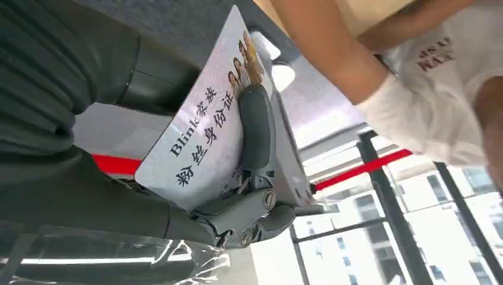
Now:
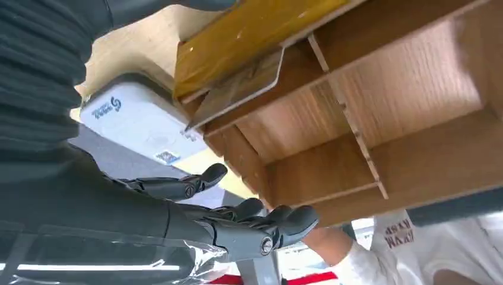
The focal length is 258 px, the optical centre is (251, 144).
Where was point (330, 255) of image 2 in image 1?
[356, 91]
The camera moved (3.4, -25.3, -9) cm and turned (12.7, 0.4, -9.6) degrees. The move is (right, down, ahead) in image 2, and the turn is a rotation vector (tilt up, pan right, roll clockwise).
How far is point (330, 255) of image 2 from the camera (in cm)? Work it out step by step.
In image 1: (356, 91)
Lens distortion: small
With the camera's turn undone = (356, 91) rotated by (-12.7, -0.4, 9.6) degrees = (355, 166)
Parallax in y = 166 - 255 = -89 px
Pixels from centre = 166 - 144 = 22 px
Depth = (focal length × move down - pixels from centre × move ahead) / parallax = (258 × (-25.3) - 22 × (-9)) / (-89) = (-6527.4 - (-198)) / (-89) = -6329.4 / (-89) = 71.1 cm
